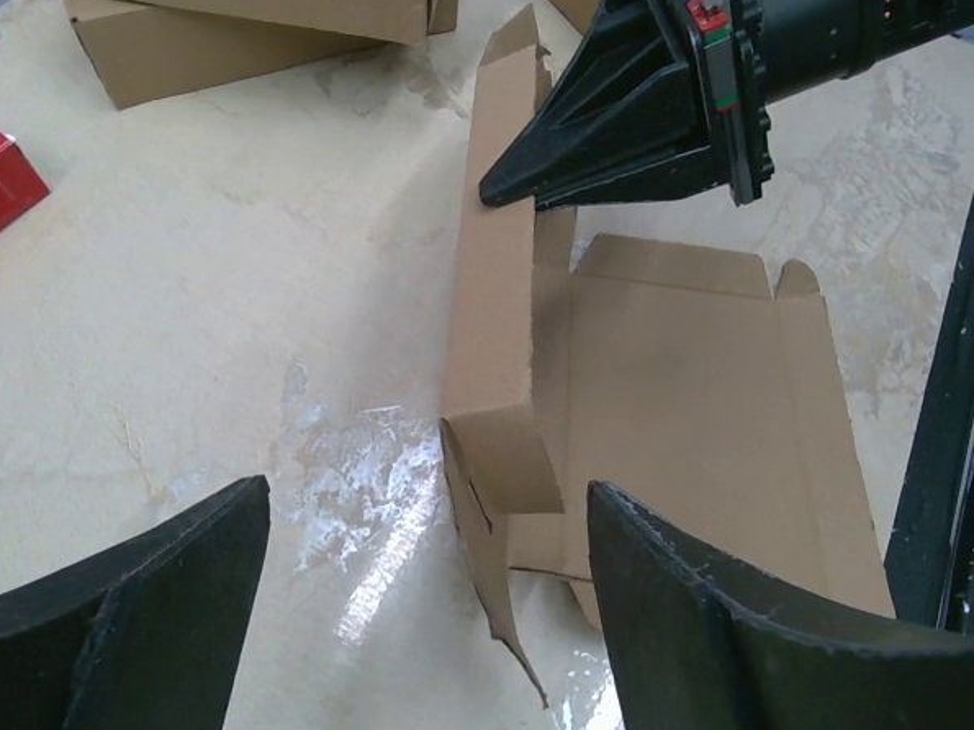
Query: The thin cardboard near (390, 15), the paper box near (149, 54): which is nearer to the fingertips?
Result: The thin cardboard is nearest.
